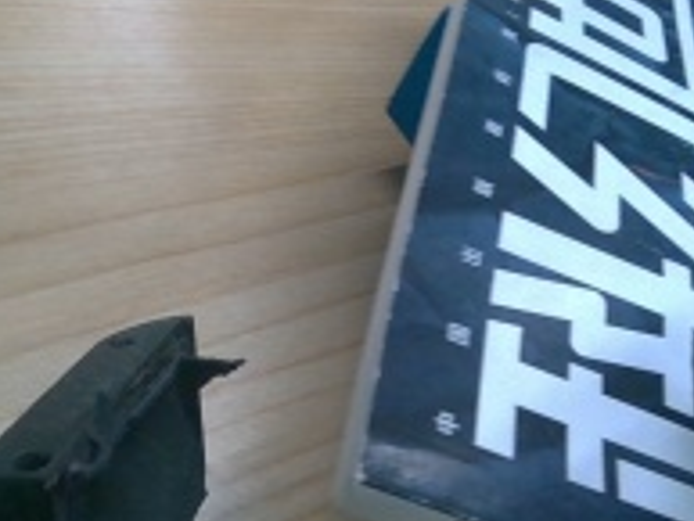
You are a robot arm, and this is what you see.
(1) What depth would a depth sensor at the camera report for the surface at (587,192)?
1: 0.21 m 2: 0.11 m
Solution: 2
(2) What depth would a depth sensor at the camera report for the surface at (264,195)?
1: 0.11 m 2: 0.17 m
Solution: 2
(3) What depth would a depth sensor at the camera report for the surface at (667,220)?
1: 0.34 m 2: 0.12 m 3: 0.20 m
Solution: 2
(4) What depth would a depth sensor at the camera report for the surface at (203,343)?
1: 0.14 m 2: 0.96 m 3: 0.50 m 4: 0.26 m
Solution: 1
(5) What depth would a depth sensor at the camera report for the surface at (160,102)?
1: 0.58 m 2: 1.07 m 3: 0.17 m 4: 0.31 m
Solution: 3
